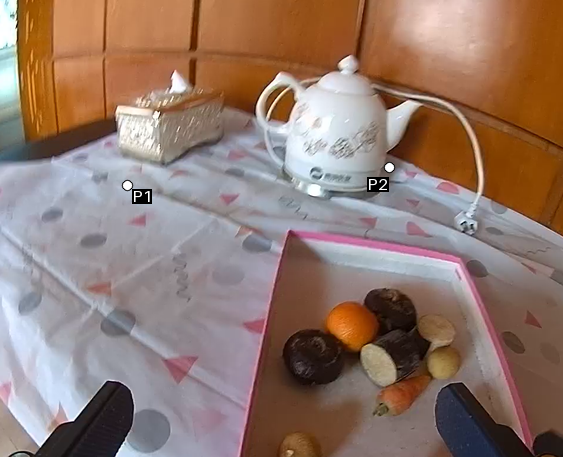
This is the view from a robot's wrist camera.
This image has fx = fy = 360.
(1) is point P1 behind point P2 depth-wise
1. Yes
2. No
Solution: 2. No
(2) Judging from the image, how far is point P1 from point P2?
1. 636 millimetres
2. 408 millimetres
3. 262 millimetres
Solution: 2. 408 millimetres
